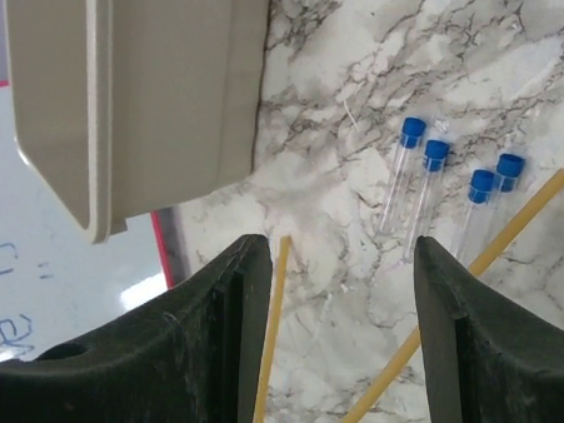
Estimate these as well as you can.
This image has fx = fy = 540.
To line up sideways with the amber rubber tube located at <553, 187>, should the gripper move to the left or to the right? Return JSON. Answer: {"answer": "right"}
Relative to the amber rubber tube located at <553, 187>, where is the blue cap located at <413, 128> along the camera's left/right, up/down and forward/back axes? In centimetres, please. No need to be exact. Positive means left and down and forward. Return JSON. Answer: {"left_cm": 7, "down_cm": -4, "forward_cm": 5}
